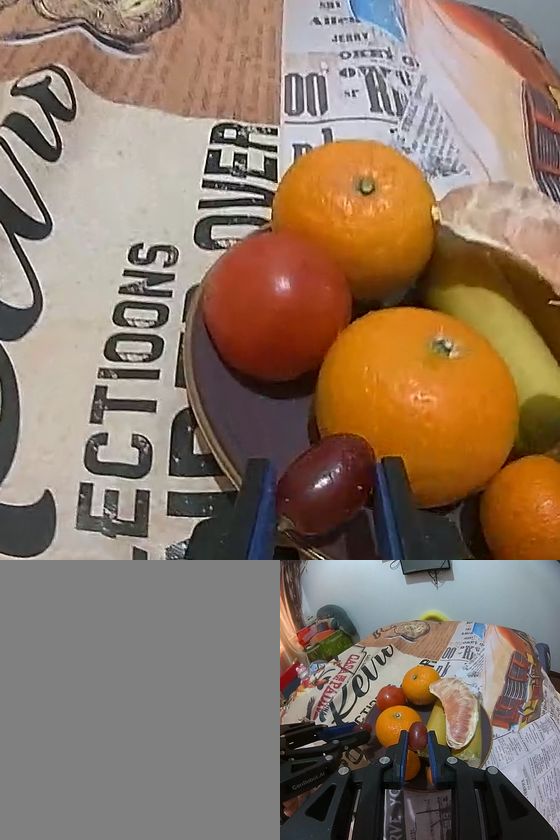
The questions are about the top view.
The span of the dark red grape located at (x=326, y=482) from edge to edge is 0.027 meters.
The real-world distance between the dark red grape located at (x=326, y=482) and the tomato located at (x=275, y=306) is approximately 0.062 meters.
